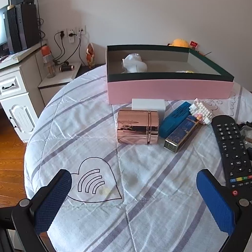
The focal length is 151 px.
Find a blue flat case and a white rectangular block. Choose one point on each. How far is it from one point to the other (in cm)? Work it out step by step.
Blue flat case: at (174, 119), depth ~ 22.5 cm
White rectangular block: at (148, 105), depth ~ 21.2 cm
Offset in the image plane ~ 4.6 cm
Depth offset = 22.5 - 21.2 = 1.3 cm
Total distance = sqrt(offset in the image plane**2 + depth offset**2) = sqrt(4.6**2 + 1.3**2) = 4.8 cm
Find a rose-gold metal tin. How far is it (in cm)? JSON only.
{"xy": [137, 130], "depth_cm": 18.3}
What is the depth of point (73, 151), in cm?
18.8
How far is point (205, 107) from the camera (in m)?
0.226
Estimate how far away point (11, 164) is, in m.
0.916
